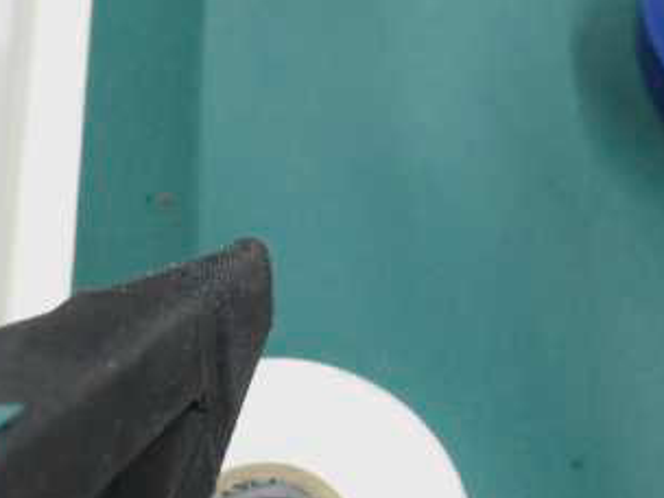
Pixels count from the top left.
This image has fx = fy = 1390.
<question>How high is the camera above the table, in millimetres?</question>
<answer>262</answer>
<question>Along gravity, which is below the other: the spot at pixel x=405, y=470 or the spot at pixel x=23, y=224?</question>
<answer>spot at pixel x=405, y=470</answer>
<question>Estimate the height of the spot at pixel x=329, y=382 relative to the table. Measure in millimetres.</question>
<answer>19</answer>
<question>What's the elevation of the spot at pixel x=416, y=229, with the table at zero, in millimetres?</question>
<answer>0</answer>
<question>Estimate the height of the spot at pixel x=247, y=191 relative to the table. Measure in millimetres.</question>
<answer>0</answer>
